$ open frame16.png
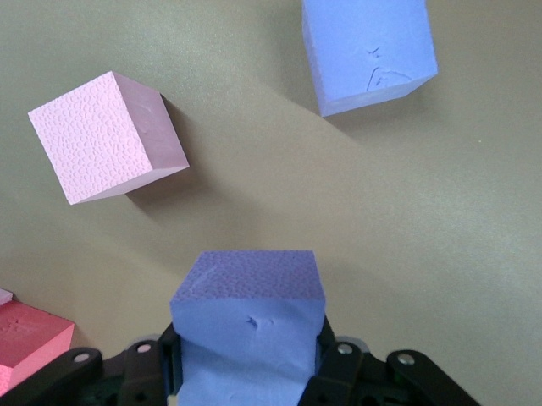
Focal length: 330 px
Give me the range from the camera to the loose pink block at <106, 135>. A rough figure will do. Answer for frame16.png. Roughly 7 inches
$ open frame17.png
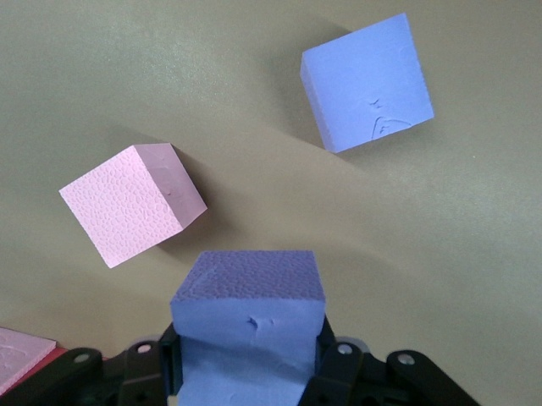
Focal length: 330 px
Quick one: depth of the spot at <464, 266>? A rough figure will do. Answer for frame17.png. Roughly 10 inches
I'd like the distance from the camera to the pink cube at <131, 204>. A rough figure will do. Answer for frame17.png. Roughly 8 inches
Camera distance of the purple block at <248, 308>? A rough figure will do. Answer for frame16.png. Roughly 5 inches
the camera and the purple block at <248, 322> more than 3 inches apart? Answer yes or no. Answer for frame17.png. Yes
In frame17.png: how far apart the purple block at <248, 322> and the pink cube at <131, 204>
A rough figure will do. Roughly 5 inches
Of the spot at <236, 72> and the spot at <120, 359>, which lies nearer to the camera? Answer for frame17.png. The spot at <120, 359>
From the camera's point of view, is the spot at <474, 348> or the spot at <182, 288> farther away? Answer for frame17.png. The spot at <474, 348>
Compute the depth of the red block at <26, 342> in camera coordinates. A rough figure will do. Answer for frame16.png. Roughly 10 inches
